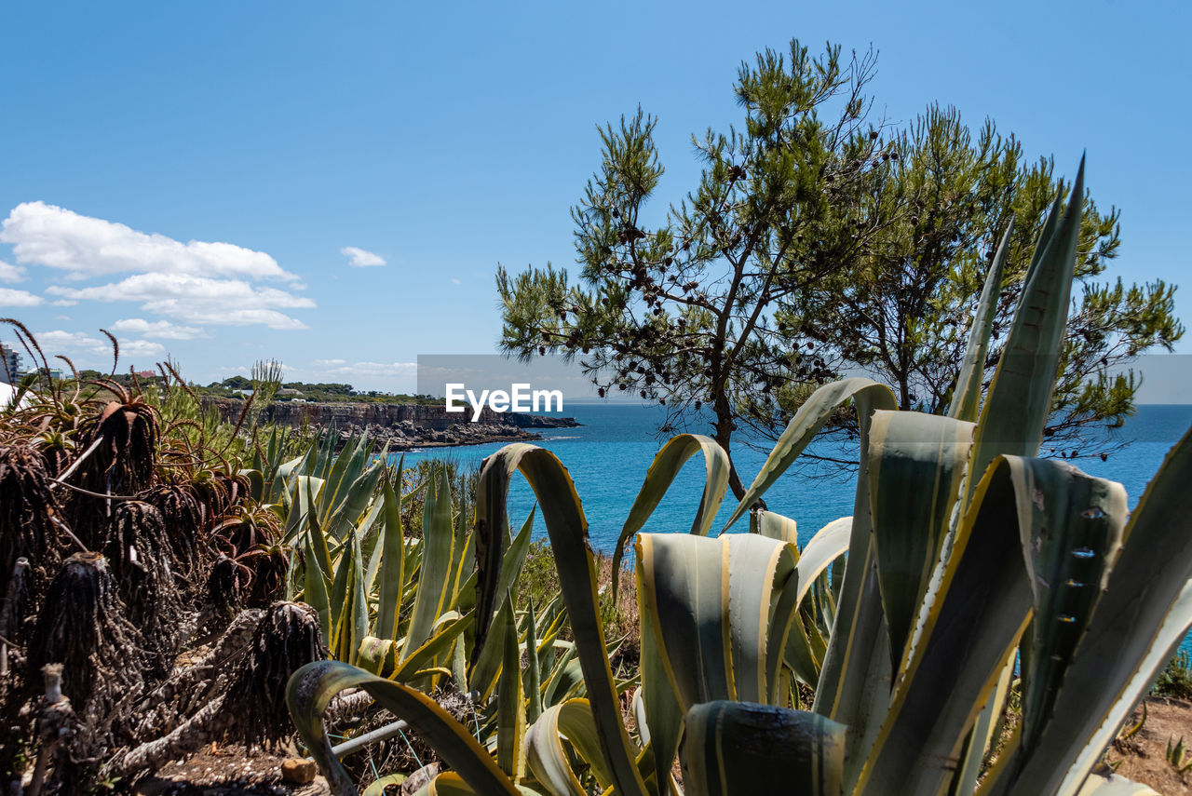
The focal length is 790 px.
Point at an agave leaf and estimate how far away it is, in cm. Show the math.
Pixel: (857, 608)
Edges: (850, 787), (864, 379)
Apparent span = √((864 - 850)² + (787 - 379)²) = 408 px
Physical span ≈ 85.4 cm
Distance from the camera = focal length × physical span / apparent span = 790 × 85.4 / 408 = 165.4 cm
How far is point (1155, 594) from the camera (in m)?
1.434
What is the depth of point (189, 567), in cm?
206.5
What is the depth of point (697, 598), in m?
1.602
